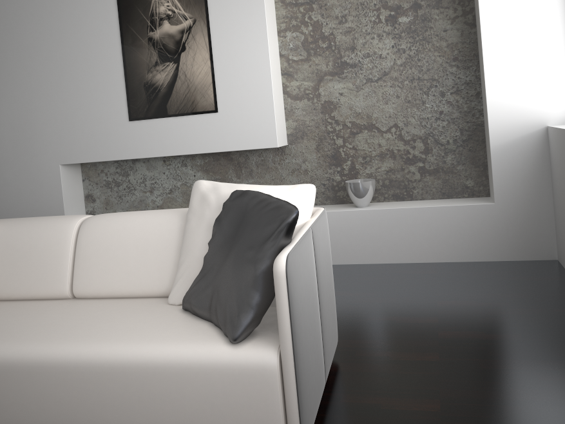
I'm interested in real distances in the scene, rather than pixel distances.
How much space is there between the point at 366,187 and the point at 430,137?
0.61 m

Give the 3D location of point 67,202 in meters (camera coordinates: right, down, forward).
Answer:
(-1.78, -0.08, 4.69)

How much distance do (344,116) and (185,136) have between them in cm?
122

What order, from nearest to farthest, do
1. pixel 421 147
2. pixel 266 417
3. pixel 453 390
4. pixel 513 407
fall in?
pixel 266 417 < pixel 513 407 < pixel 453 390 < pixel 421 147

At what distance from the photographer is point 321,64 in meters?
4.19

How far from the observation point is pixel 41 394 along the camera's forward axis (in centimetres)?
196

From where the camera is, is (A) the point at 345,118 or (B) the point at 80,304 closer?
(B) the point at 80,304

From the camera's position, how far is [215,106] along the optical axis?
4167 mm

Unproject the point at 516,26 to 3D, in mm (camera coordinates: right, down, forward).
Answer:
(1511, -1190, 3556)

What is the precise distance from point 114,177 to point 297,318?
341cm

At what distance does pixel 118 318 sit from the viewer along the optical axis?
220 cm

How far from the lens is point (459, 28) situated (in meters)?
3.90

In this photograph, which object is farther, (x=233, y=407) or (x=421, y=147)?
(x=421, y=147)

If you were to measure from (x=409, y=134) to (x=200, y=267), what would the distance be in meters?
2.35

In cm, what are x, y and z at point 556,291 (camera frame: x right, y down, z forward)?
(149, 43, 318)

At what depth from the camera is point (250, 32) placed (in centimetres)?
400

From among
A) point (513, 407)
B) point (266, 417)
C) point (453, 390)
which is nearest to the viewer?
point (266, 417)

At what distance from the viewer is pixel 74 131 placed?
178 inches

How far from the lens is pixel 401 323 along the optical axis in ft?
9.63

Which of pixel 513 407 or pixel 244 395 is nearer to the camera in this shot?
pixel 244 395

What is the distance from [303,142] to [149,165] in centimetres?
132

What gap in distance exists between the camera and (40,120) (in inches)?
180

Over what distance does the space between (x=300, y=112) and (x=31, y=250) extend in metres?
2.32
